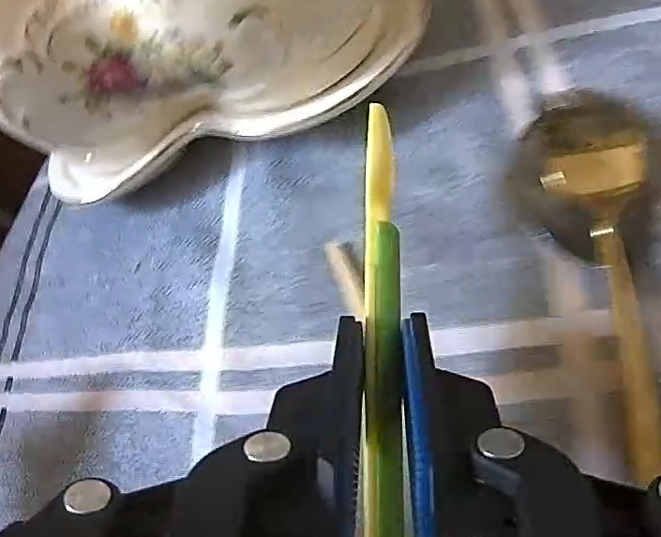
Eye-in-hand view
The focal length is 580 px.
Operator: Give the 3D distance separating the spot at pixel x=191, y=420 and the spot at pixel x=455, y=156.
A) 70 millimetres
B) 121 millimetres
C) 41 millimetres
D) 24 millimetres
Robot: B)
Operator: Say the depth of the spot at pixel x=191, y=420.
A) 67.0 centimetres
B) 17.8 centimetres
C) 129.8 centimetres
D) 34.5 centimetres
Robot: B)
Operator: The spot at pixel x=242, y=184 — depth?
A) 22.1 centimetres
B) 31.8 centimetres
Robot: A)
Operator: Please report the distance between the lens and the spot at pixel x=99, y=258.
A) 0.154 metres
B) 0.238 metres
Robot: B)
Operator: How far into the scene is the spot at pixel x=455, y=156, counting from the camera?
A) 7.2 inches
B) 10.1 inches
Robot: A)
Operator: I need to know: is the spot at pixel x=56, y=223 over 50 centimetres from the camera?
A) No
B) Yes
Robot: A)
